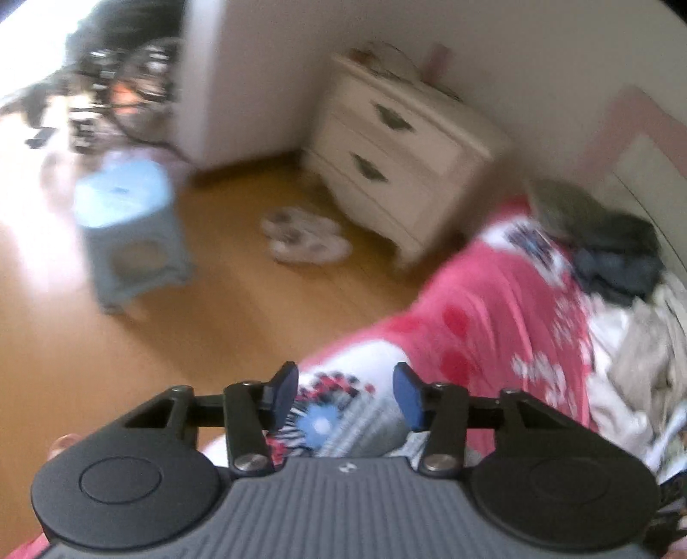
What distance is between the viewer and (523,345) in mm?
417

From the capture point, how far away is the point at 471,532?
0.041 m

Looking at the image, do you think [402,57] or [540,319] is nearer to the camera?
[540,319]

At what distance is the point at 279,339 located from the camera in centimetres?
84.0

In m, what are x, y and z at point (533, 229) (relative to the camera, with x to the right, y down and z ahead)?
(0.421, -0.154, 0.638)

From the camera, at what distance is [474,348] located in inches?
15.18

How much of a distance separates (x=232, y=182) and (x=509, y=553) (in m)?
1.257

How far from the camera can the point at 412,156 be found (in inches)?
31.78

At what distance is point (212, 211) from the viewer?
99.9 centimetres

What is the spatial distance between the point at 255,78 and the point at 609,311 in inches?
43.85

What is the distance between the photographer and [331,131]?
952 mm

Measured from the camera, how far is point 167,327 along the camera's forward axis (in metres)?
0.746

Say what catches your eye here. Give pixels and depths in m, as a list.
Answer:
- wheelchair [120,86]: 0.831 m
- blue stool [125,215]: 0.579 m
- cream nightstand [399,142]: 0.812 m

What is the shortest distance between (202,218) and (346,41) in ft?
2.565

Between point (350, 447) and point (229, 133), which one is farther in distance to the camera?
point (229, 133)

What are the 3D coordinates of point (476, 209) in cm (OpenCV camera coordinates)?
(44.8, -30.7, 103.9)

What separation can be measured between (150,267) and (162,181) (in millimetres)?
228

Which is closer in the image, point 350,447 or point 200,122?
point 350,447
